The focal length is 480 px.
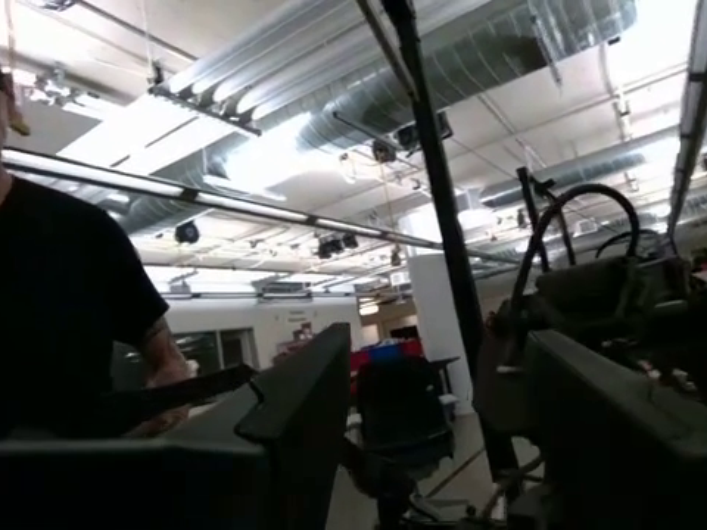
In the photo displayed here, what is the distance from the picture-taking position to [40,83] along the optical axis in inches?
114.89

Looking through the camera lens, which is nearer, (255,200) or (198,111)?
(198,111)

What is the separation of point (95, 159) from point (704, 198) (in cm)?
601.8

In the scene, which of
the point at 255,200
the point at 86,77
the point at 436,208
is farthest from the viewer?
the point at 255,200

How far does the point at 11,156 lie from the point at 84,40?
77.4 centimetres

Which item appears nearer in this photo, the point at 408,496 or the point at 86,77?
the point at 408,496

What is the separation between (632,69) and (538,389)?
4.28 metres

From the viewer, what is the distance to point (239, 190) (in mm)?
3762

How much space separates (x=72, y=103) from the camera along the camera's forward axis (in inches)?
121.80

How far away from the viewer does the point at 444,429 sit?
10.102 feet

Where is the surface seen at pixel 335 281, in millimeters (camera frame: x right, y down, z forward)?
(-205, 197, 5670)

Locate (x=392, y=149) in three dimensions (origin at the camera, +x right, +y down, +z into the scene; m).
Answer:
(0.325, -0.948, 3.905)

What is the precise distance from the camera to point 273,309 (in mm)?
5481

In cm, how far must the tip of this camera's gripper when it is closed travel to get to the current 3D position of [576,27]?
284.8

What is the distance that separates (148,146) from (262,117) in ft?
2.38

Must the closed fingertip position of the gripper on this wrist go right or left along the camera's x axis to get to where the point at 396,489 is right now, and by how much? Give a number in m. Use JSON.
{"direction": "right", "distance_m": 0.061}

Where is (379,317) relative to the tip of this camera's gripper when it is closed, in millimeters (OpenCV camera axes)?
(287, 586, 5437)

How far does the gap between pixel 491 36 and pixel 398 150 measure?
151.6 cm

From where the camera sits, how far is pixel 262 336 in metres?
5.37

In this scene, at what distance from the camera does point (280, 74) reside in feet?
8.58

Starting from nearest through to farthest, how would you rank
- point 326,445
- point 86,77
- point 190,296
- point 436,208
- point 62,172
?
point 326,445, point 436,208, point 62,172, point 86,77, point 190,296

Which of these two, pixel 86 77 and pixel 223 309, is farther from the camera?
pixel 223 309

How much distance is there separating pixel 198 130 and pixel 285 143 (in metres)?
0.65

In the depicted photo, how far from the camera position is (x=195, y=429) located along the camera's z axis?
6.3 cm

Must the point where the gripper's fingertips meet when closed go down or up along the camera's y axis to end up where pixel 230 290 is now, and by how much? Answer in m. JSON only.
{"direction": "down", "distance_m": 0.267}

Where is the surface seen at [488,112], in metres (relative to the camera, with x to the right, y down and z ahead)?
(1.119, -1.265, 3.872)

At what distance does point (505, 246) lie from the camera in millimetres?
5396
